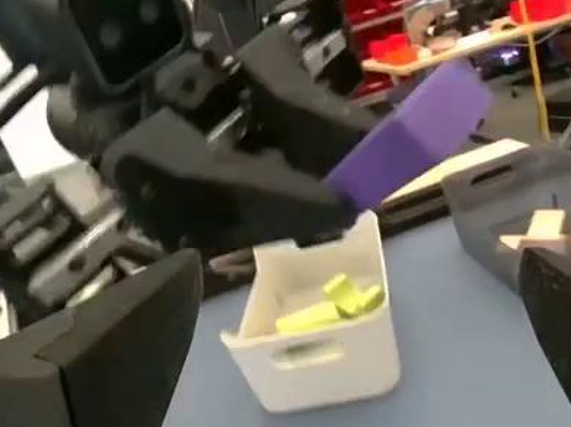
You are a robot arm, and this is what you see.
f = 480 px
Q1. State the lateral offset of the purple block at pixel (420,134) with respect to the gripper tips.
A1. Right: 1.3 cm

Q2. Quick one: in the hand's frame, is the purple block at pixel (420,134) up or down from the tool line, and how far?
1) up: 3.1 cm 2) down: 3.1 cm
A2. 1

